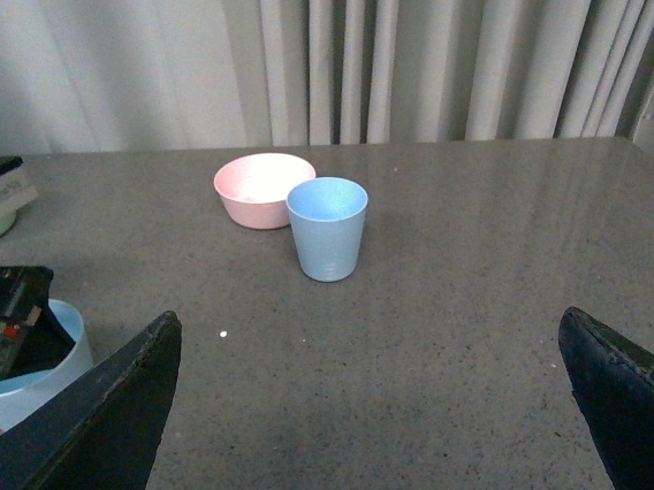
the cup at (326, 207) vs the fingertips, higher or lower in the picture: Higher.
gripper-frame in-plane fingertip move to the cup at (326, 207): Left: 1 centimetre, then down: 15 centimetres.
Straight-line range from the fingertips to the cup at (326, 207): 37 centimetres.
